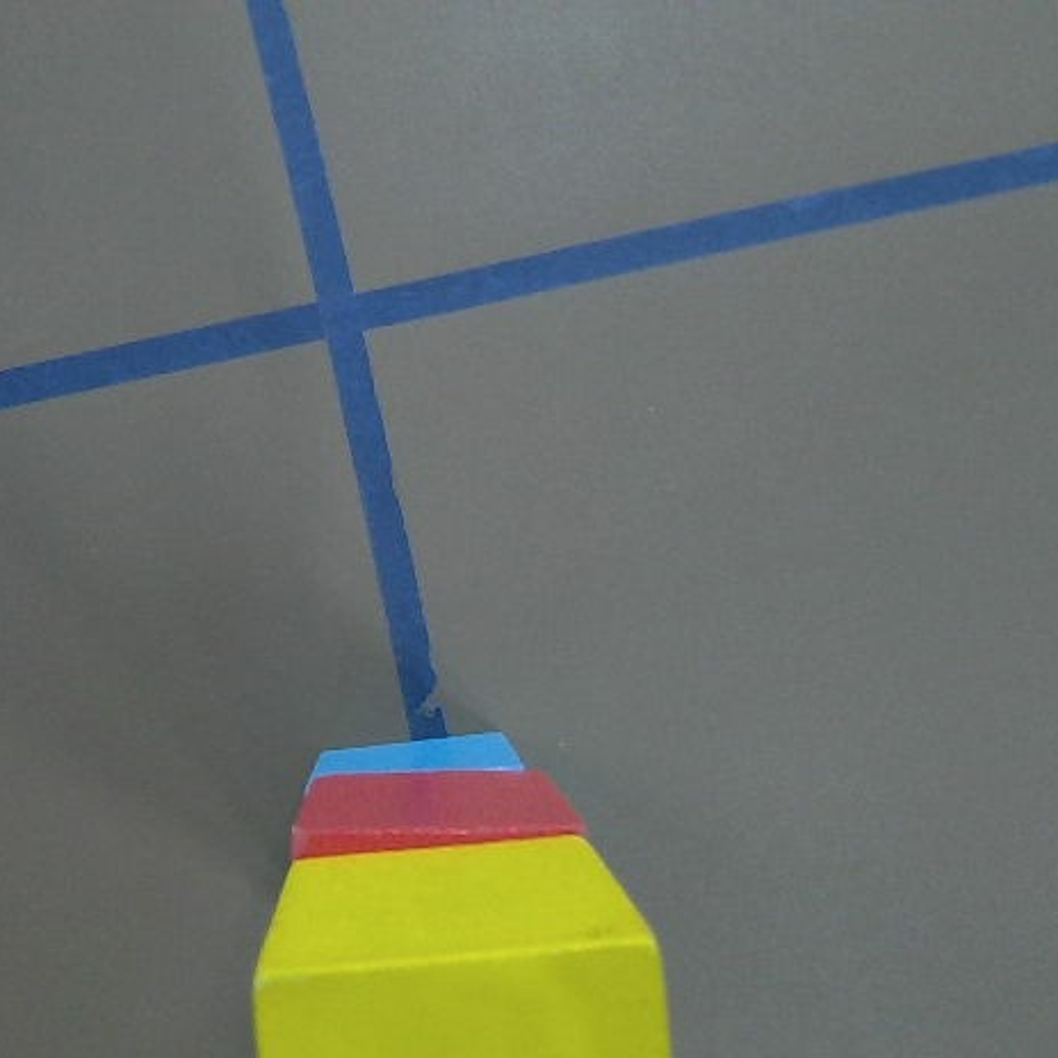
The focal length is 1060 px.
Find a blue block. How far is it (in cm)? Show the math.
Pixel: (475, 751)
Endpoints: (319, 763), (514, 750)
Size in pixels = sqrt((514 - 319)^2 + (763 - 750)^2) = 195 px
Physical size ≈ 4.9 cm
Depth = focal length * physical size / size in pixels = 1060 * 4.9 / 195 = 26.6 cm
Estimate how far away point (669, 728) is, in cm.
27.6
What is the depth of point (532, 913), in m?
0.15
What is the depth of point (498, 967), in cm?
13.8
